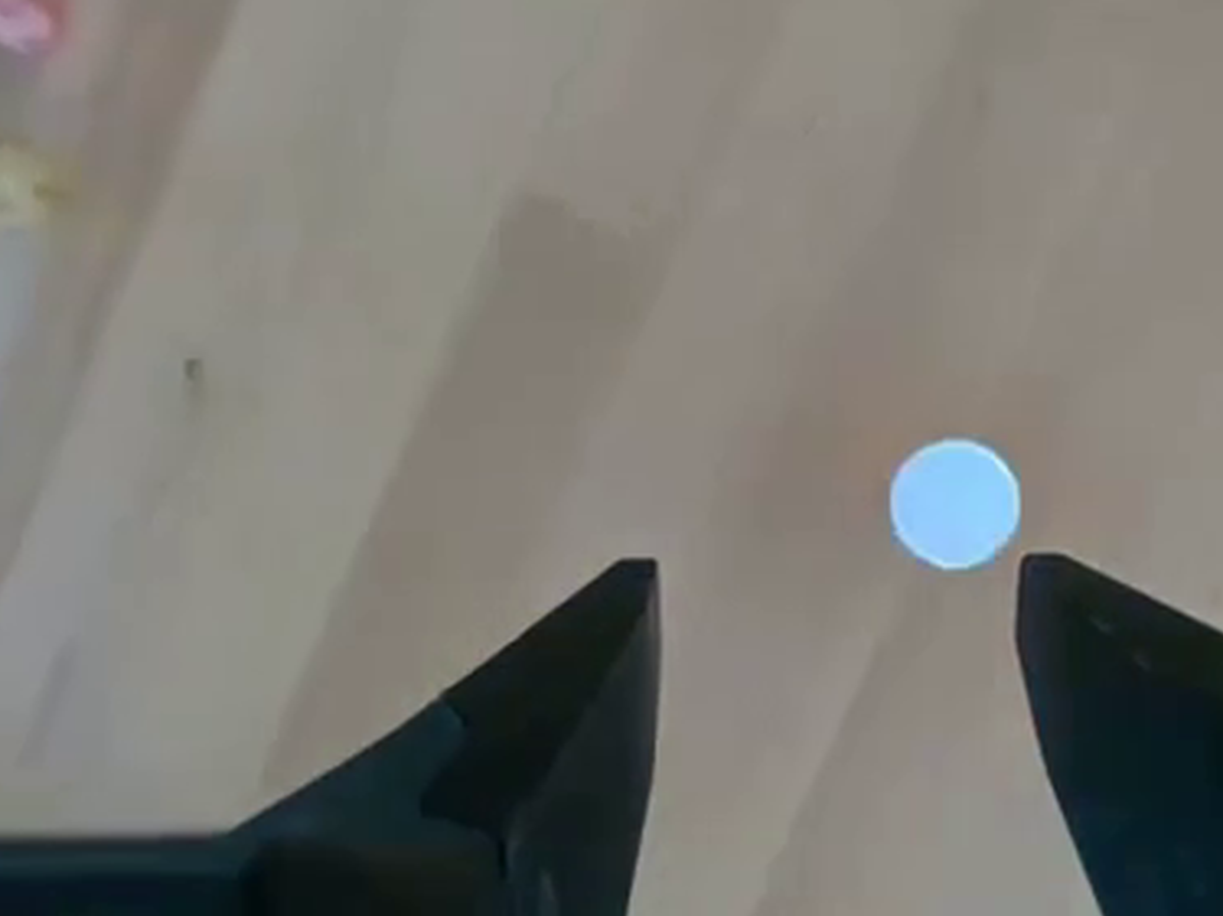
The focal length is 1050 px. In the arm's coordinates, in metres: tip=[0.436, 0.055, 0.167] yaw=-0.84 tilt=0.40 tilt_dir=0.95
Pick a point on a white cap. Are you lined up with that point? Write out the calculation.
White cap: at (953, 500)
Where the gripper would land: (825, 517)
Offset right in the image ≈ 0.027 m
Offset up in the image ≈ 0.007 m
Image right, in the arm's axes = (cos(yaw), sin(yaw)) = (cos(-0.84), sin(-0.84)) = (0.667, -0.745)
Image up, in the arm's axes = (-sin(yaw), cos(yaw)) = (0.745, 0.667)
Move = offset right × image right + offset up × image up = 0.027 × (0.667, -0.745) + 0.007 × (0.745, 0.667) = (0.023, -0.015) m
Goal = tip + move = (0.436, 0.055) + (0.023, -0.015) = (0.459, 0.040) m
Length of the move = √(0.023² + (-0.015)²) = 0.027 m
Lined up (within 0.02 m)? 0.027 ≥ 0.02, so no
